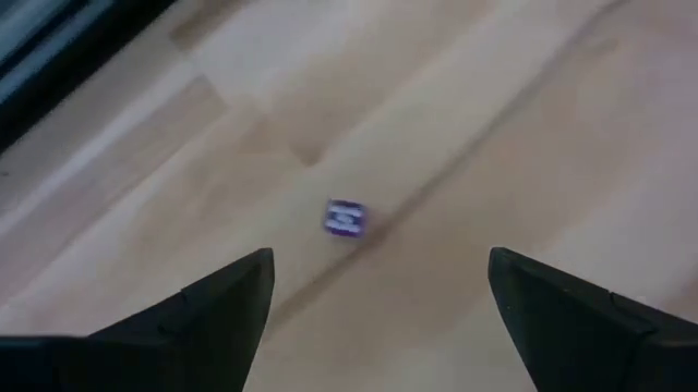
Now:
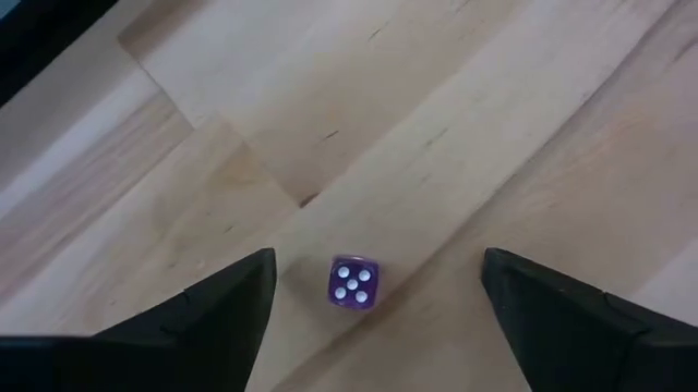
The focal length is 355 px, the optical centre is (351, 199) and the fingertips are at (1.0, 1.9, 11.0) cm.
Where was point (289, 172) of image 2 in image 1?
[299, 139]
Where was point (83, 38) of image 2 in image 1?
[144, 34]
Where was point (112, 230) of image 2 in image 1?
[158, 185]
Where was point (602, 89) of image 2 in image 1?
[539, 78]
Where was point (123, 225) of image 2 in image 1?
[167, 182]
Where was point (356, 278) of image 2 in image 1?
[349, 214]
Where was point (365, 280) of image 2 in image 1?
[358, 216]
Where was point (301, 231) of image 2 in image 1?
[307, 184]
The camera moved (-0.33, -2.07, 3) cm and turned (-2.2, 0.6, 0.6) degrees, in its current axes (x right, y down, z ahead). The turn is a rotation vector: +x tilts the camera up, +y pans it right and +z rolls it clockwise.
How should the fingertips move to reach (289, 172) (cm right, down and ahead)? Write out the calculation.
Match in image 1: (299, 139)
Lens distortion: small
With the camera's turn undone = (299, 139) rotated by (2.2, -0.6, -0.6) degrees = (294, 125)
Disparity in y = 125 - 172 = -47 px
Pixels from centre = 125 - 199 = -74 px
Depth = (focal length * move down - pixels from centre * move ahead) / disparity = (355 * (-2.07) - (-74) * 3) / (-47) = (-734.85 - (-222)) / (-47) = -512.85 / (-47) = 10.9 cm
Right of the camera = (x - centre x) * depth / focal length = (289 - 351) * 10.9 / 355 = -1.9 cm
Down from the camera = (y - centre y) * depth / focal length = (172 - 199) * 10.9 / 355 = -0.8 cm
Offset = (right, down, depth) - fingertips = (-1.9, -0.8, 10.9) - (1.0, 1.9, 11.0) = (-2.9, -2.7, -0.1) cm
Between the fingers? no
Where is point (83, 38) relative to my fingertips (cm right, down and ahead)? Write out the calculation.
Match in image 1: (144, 34)
Lens distortion: small
With the camera's turn undone = (144, 34) rotated by (2.2, -0.6, -0.6) degrees = (133, 18)
Disparity in x = 133 - 83 = 50 px
Pixels from centre = 133 - 351 = -218 px
Depth = (focal length * move right - pixels from centre * move ahead) / disparity = (355 * (-0.33) - (-218) * 3) / 50 = (-117.15 - (-654)) / 50 = 536.85 / 50 = 10.7 cm
Right of the camera = (x - centre x) * depth / focal length = (83 - 351) * 10.7 / 355 = -8.1 cm
Down from the camera = (y - centre y) * depth / focal length = (38 - 199) * 10.7 / 355 = -4.9 cm
Offset = (right, down, depth) - fingertips = (-8.1, -4.9, 10.7) - (1.0, 1.9, 11.0) = (-9.1, -6.8, -0.3) cm
Between the fingers? no
